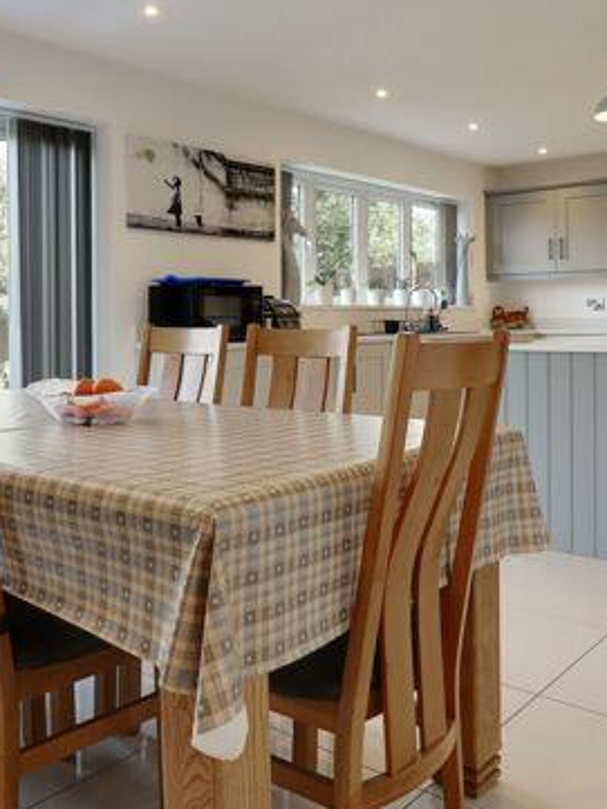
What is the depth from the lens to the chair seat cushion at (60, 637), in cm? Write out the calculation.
Edge pixels: (4, 601), (116, 653)
Real size across the view ≈ 23.8 cm
Size in pixels = √((116 - 4)² + (653 - 601)²) = 123 px
Focal length ≈ 850 px
Depth = focal length · real size / size in pixels = 850 · 23.8 / 123 = 164.5 cm
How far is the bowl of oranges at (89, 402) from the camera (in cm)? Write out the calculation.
Edge pixels: (30, 396), (152, 396)
Real size across the view ≈ 29.5 cm
Size in pixels = 152 - 30 = 122 px
Depth = focal length · real size / size in pixels = 850 · 29.5 / 122 = 205.5 cm
